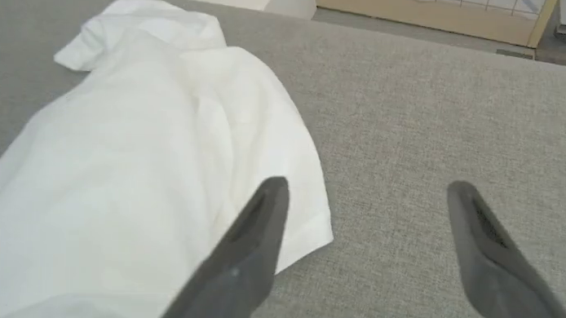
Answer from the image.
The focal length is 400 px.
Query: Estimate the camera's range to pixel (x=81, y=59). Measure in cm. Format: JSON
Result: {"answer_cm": 32}
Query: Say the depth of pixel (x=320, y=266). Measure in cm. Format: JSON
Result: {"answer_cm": 20}
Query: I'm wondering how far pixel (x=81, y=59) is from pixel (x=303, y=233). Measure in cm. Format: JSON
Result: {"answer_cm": 22}
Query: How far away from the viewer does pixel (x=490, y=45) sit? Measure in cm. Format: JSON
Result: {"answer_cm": 74}
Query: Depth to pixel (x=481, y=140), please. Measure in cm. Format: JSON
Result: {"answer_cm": 23}
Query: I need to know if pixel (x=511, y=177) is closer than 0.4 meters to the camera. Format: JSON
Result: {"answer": true}
